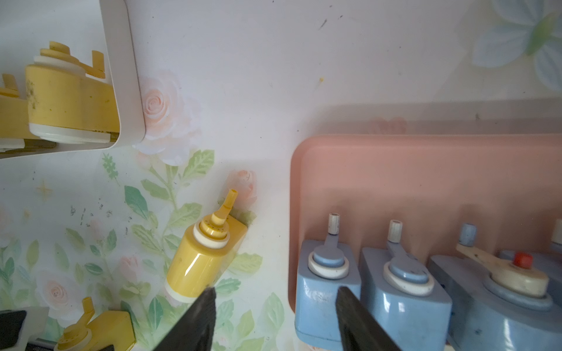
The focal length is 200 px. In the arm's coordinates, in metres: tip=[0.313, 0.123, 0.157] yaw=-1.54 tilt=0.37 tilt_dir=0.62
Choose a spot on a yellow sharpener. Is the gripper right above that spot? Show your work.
Yellow sharpener: pixel (211, 240)
Where the gripper would land: (302, 208)
Gap right in the image ≈ -0.076 m
Gap up in the image ≈ -0.013 m
Image right, in the arm's axes = (cos(yaw), sin(yaw)) = (cos(-1.54), sin(-1.54)) = (0.031, -1.000)
Image up, in the arm's axes = (-sin(yaw), cos(yaw)) = (1.000, 0.031)
Move = gap right × image right + gap up × image up = -0.076 × (0.031, -1.000) + (-0.013) × (1.000, 0.031) = (-0.015, 0.076) m
Goal = tip + move = (0.313, 0.123) + (-0.015, 0.076) = (0.298, 0.199) m
Distance to move = √((-0.015)² + 0.076²) = 0.077 m
Lined up (within 0.02 m)? 0.077 ≥ 0.02, so no
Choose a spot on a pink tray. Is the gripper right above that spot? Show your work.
Pink tray: pixel (438, 182)
Where the gripper would land: (302, 208)
Gap right in the image ≈ 0.138 m
Gap up in the image ≈ 0.035 m
Image right, in the arm's axes = (cos(yaw), sin(yaw)) = (cos(-1.54), sin(-1.54)) = (0.031, -1.000)
Image up, in the arm's axes = (-sin(yaw), cos(yaw)) = (1.000, 0.031)
Move = gap right × image right + gap up × image up = 0.138 × (0.031, -1.000) + 0.035 × (1.000, 0.031) = (0.039, -0.137) m
Goal = tip + move = (0.313, 0.123) + (0.039, -0.137) = (0.352, -0.014) m
Distance to move = √(0.039² + (-0.137)²) = 0.142 m
Lined up (within 0.02 m)? 0.142 ≥ 0.02, so no
